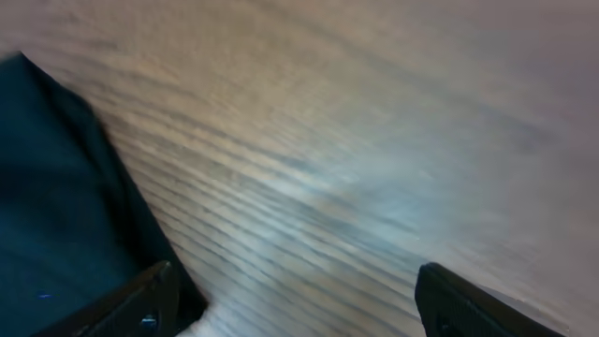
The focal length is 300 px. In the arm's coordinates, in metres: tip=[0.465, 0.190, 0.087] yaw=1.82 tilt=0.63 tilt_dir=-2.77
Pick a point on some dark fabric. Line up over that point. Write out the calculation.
Dark fabric: at (81, 237)
Spot straight below the gripper: (310, 252)
Error right in the picture: about -0.152 m
Error up in the picture: about 0.008 m
Picture right, in the arm's axes = (cos(yaw), sin(yaw)) = (cos(1.82), sin(1.82)) = (-0.247, 0.969)
Picture up, in the arm's axes = (-sin(yaw), cos(yaw)) = (-0.969, -0.247)
Move = error right * picture right + error up * picture up = -0.152 * (-0.247, 0.969) + 0.008 * (-0.969, -0.247) = (0.030, -0.149) m
Target = tip + move = (0.465, 0.190) + (0.030, -0.149) = (0.495, 0.041) m
Length of the move = sqrt(0.030^2 + (-0.149)^2) = 0.152 m
Lined up before the move (within 0.02 m)? 0.152 >= 0.02, so no
